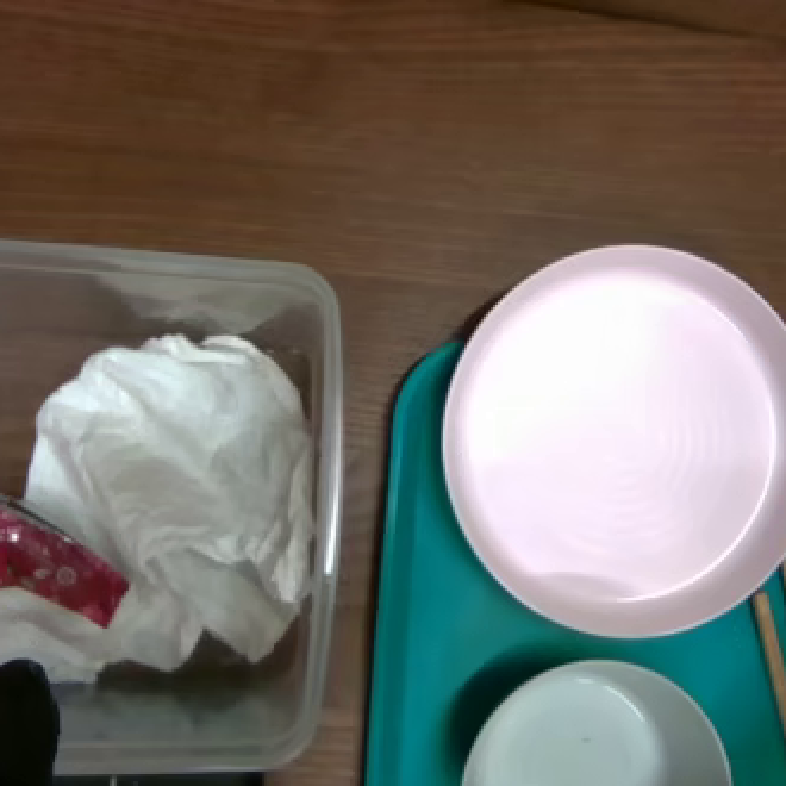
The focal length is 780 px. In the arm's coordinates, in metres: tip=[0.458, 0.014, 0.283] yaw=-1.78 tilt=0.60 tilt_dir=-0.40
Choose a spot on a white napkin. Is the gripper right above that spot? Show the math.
White napkin: pixel (170, 465)
Spot straight below the gripper: (350, 579)
Gap right in the image ≈ -0.084 m
Gap up in the image ≈ 0.052 m
Image right, in the arm's axes = (cos(yaw), sin(yaw)) = (cos(-1.78), sin(-1.78)) = (-0.208, -0.978)
Image up, in the arm's axes = (-sin(yaw), cos(yaw)) = (0.978, -0.208)
Move = gap right * image right + gap up * image up = -0.084 * (-0.208, -0.978) + 0.052 * (0.978, -0.208) = (0.068, 0.071) m
Target = tip + move = (0.458, 0.014) + (0.068, 0.071) = (0.526, 0.085) m
Length of the move = sqrt(0.068^2 + 0.071^2) = 0.098 m
Lined up (within 0.02 m)? 0.098 >= 0.02, so no
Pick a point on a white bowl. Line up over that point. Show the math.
White bowl: pixel (599, 777)
Spot straight below the gripper: (350, 579)
Gap right in the image ≈ 0.120 m
Gap up in the image ≈ -0.093 m
Image right, in the arm's axes = (cos(yaw), sin(yaw)) = (cos(-1.78), sin(-1.78)) = (-0.208, -0.978)
Image up, in the arm's axes = (-sin(yaw), cos(yaw)) = (0.978, -0.208)
Move = gap right * image right + gap up * image up = 0.120 * (-0.208, -0.978) + (-0.093) * (0.978, -0.208) = (-0.116, -0.098) m
Target = tip + move = (0.458, 0.014) + (-0.116, -0.098) = (0.342, -0.084) m
Length of the move = sqrt((-0.116)^2 + (-0.098)^2) = 0.152 m
Lined up before moving (within 0.02 m)? 0.152 >= 0.02, so no
